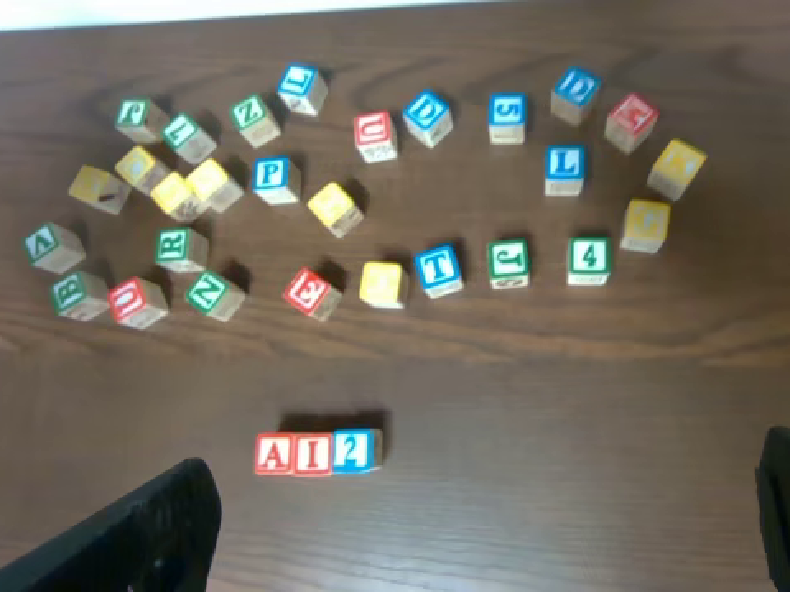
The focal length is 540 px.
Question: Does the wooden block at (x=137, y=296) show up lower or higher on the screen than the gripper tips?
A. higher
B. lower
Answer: A.

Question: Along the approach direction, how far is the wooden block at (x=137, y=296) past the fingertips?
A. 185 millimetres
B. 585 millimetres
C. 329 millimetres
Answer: C.

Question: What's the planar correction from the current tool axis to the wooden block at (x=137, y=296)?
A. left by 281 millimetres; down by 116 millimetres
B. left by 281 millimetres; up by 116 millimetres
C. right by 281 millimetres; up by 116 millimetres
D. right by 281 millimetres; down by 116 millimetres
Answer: A.

